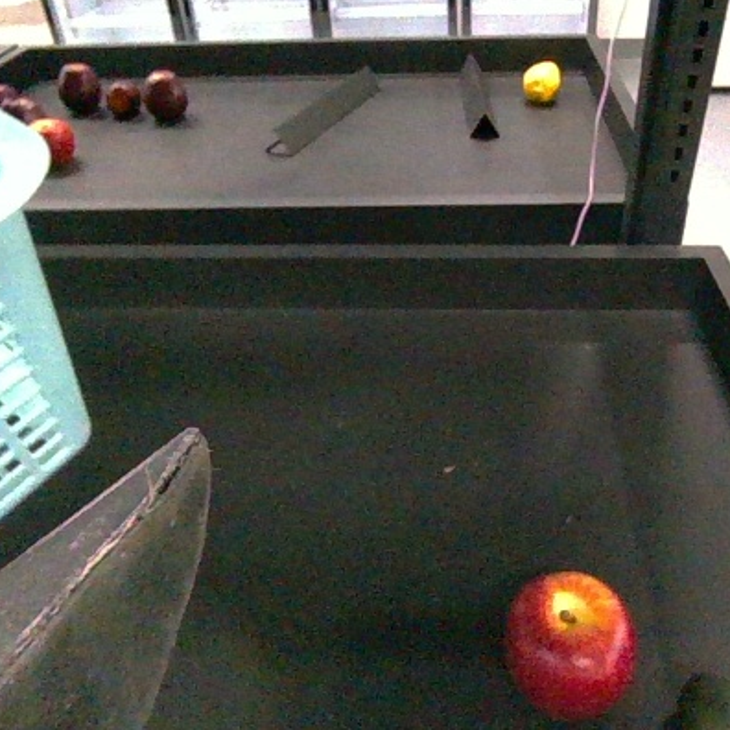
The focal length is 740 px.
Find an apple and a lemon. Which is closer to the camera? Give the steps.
Apple: pixel (572, 640), depth ≈ 43.8 cm
Lemon: pixel (544, 80), depth ≈ 134.0 cm
Depths: 43.8 < 134.0
Closer to the camera: apple
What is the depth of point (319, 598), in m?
0.531
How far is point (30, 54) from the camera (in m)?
1.500
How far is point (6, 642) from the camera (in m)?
0.063
